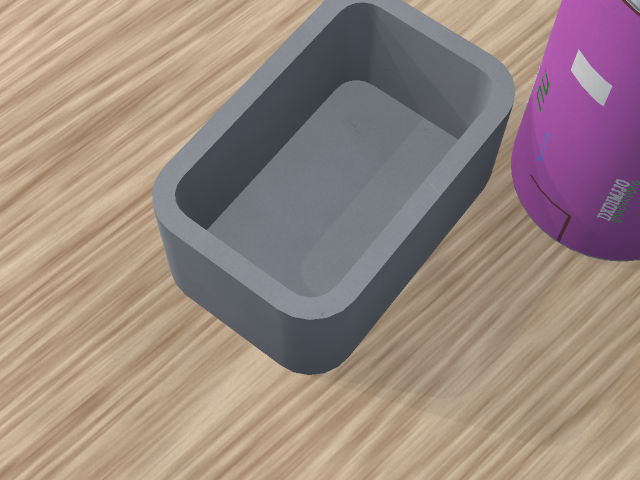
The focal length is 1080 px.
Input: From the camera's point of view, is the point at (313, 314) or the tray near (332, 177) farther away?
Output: tray near (332, 177)
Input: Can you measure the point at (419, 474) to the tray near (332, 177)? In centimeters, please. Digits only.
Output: 10.2
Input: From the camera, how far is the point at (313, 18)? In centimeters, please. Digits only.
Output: 33.5
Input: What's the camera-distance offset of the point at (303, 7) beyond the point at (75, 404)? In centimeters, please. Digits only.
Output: 6.7
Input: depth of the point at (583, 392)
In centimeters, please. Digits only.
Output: 33.1
